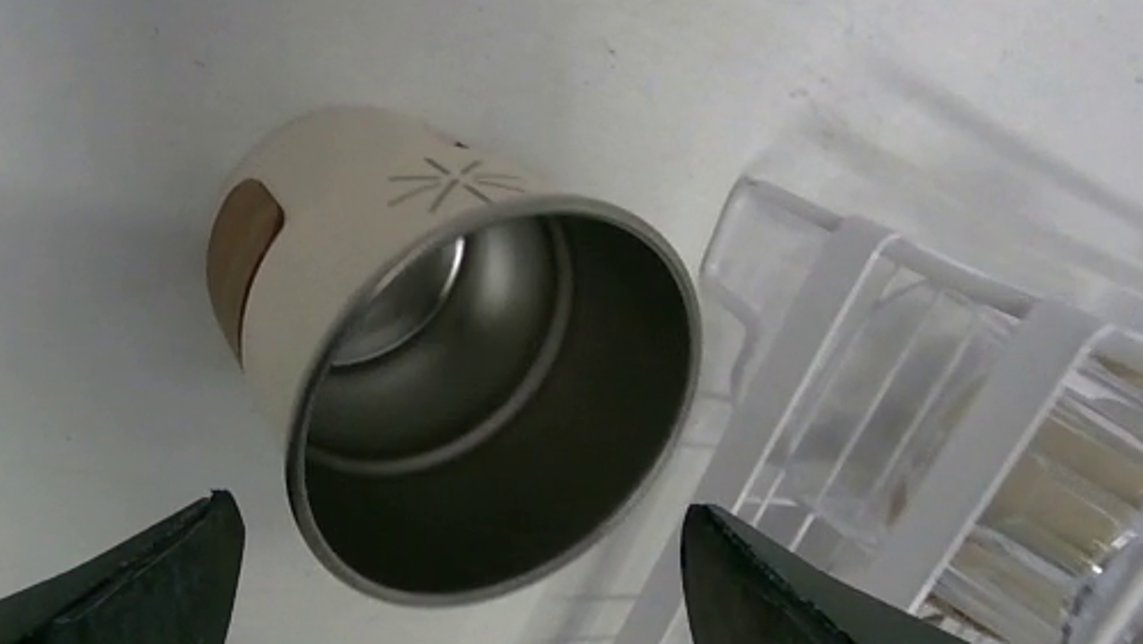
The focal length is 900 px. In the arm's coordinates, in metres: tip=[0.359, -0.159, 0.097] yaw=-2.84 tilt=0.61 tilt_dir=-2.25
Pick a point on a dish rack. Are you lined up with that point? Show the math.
Dish rack: at (992, 452)
Going straight down, the gripper lands at: (290, 318)
Gap right in the picture ≈ 0.115 m
Gap up in the picture ≈ -0.012 m
Picture right, in the arm's axes = (cos(yaw), sin(yaw)) = (cos(-2.84), sin(-2.84)) = (-0.955, -0.297)
Picture up, in the arm's axes = (-sin(yaw), cos(yaw)) = (0.297, -0.955)
Move = gap right × picture right + gap up × picture up = 0.115 × (-0.955, -0.297) + (-0.012) × (0.297, -0.955) = (-0.113, -0.023) m
Goal = tip + move = (0.359, -0.159) + (-0.113, -0.023) = (0.246, -0.182) m
Length of the move = √((-0.113)² + (-0.023)²) = 0.115 m
Lined up (within 0.02 m)? 0.115 ≥ 0.02, so no
